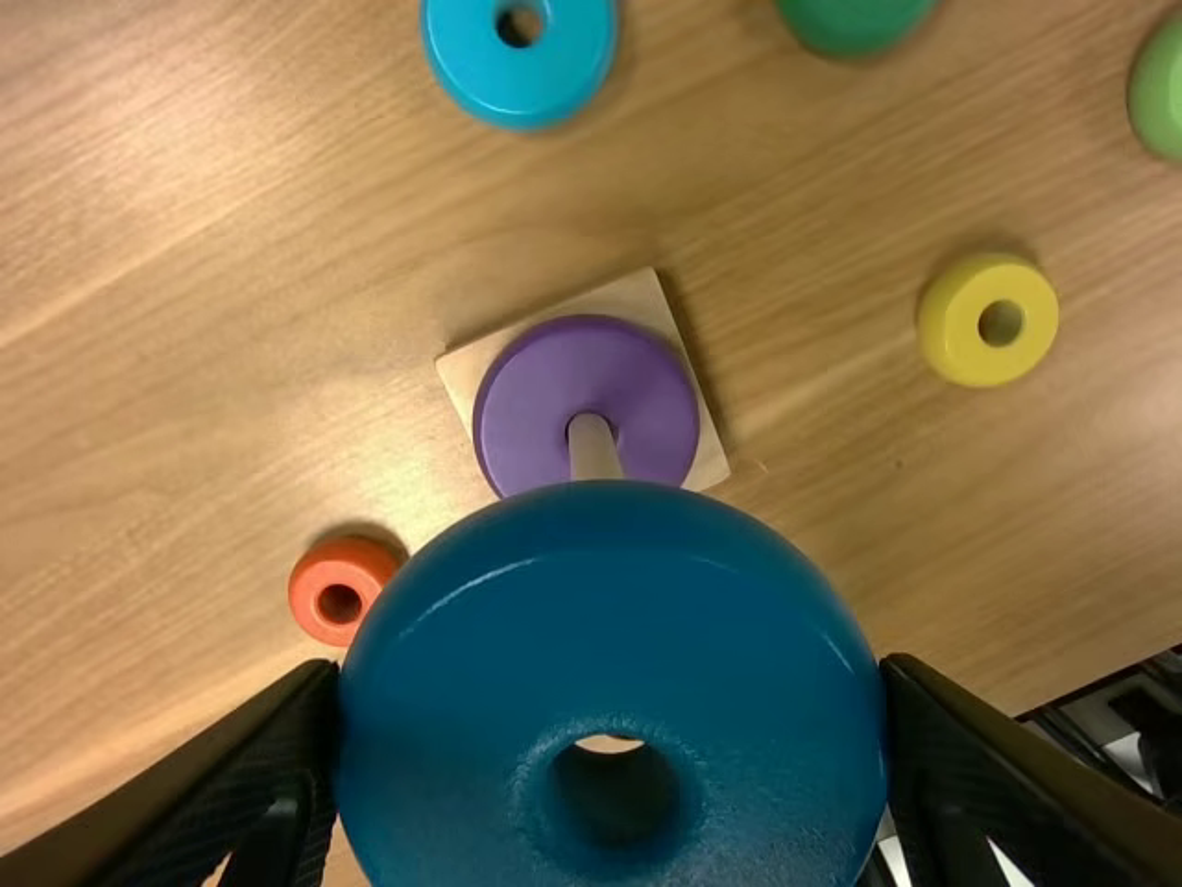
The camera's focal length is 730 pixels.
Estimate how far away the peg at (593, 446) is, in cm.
21.6
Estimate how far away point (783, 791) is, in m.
0.079
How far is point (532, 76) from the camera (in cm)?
23.0
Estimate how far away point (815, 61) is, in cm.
25.2
